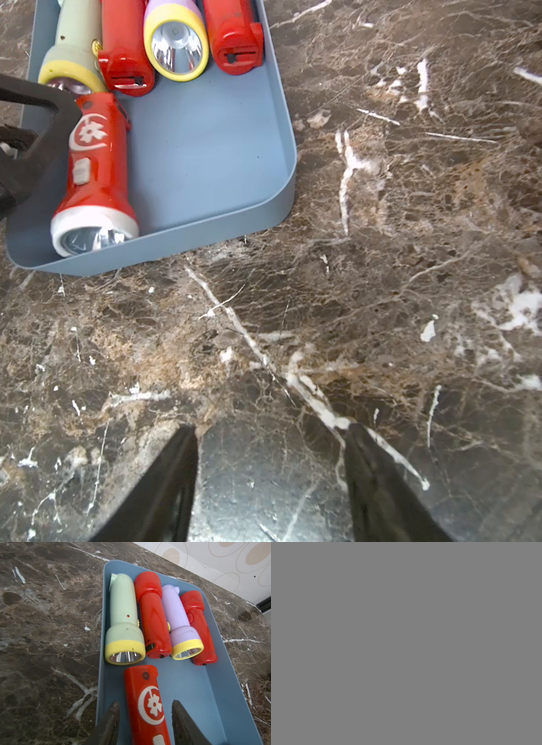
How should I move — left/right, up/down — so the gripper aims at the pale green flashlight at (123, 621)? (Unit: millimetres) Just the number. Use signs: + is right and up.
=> -25, 50
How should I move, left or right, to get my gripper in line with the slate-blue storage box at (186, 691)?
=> right
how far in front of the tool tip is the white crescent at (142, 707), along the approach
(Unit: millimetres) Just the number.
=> 7
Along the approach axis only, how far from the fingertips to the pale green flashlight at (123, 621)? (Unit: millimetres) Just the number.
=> 64
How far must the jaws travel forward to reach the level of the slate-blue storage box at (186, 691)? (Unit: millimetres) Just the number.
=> 59
